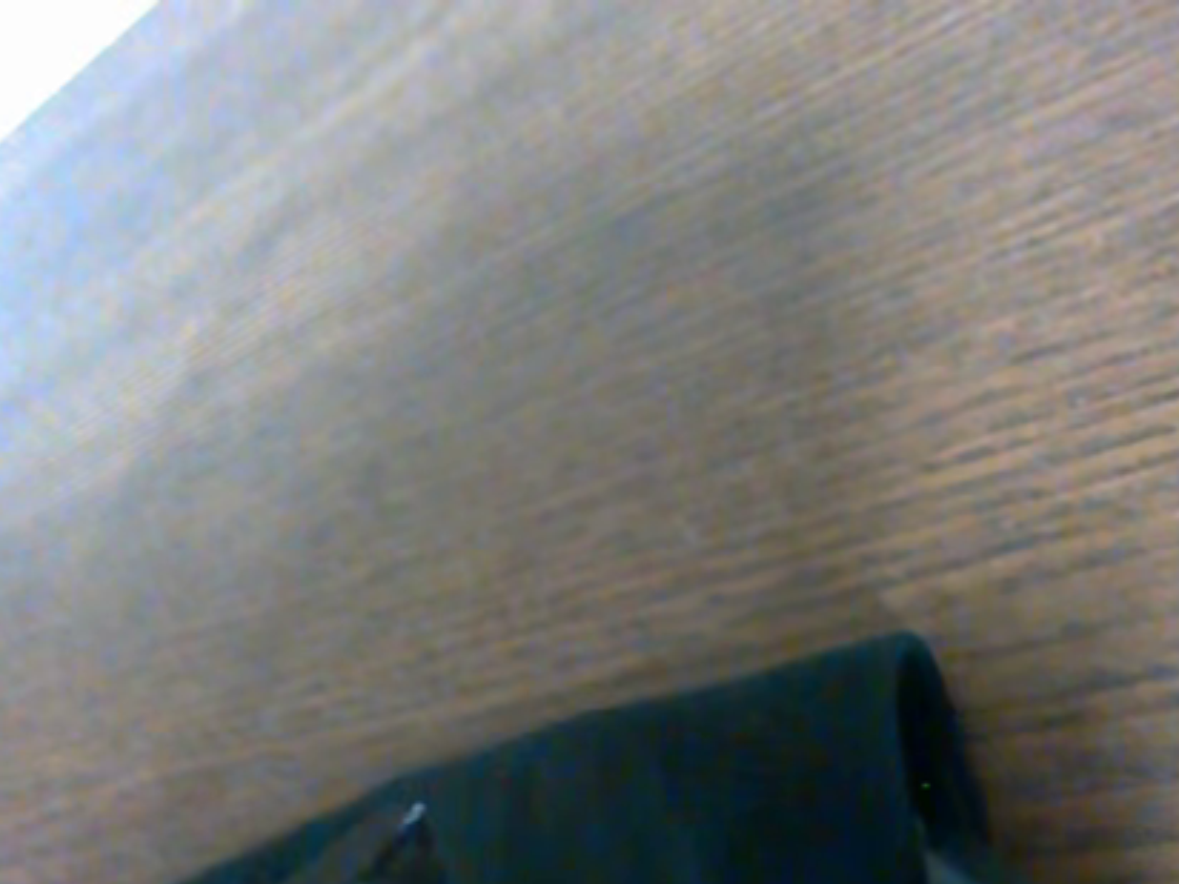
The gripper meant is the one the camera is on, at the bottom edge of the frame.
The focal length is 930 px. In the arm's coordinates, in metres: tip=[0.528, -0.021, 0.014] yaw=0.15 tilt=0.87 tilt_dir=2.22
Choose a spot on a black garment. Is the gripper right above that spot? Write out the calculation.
Black garment: pixel (728, 871)
Going straight down, the gripper lands at: (734, 846)
Gap right in the image ≈ -0.001 m
Gap up in the image ≈ -0.003 m
Image right, in the arm's axes = (cos(yaw), sin(yaw)) = (cos(0.15), sin(0.15)) = (0.989, 0.149)
Image up, in the arm's axes = (-sin(yaw), cos(yaw)) = (-0.149, 0.989)
Move = gap right × image right + gap up × image up = -0.001 × (0.989, 0.149) + (-0.003) × (-0.149, 0.989) = (-0.001, -0.003) m
Target = tip + move = (0.528, -0.021) + (-0.001, -0.003) = (0.527, -0.024) m
Length of the move = √((-0.001)² + (-0.003)²) = 0.003 m
Lined up (within 0.02 m)? 0.003 < 0.02, so yes
